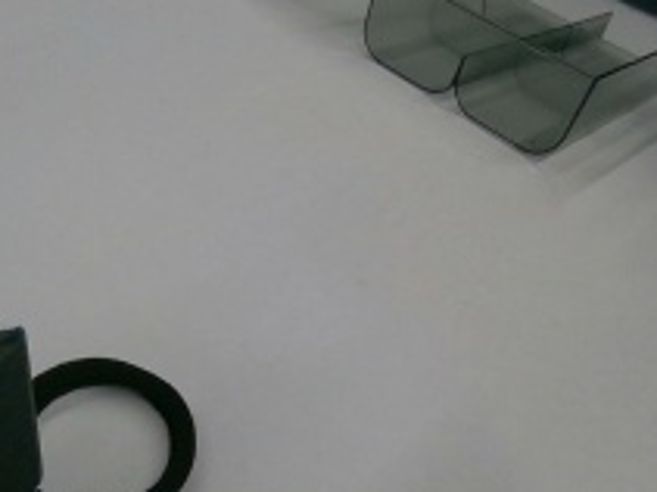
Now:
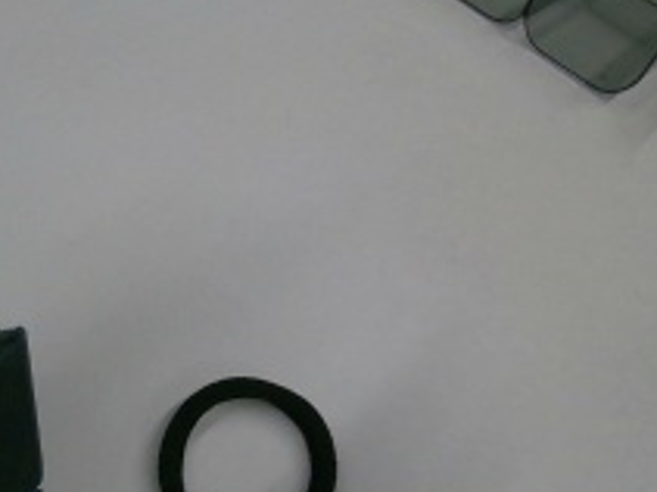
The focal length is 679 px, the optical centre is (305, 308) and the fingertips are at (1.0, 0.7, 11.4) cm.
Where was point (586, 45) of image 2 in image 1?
[518, 116]
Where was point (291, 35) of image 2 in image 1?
[226, 89]
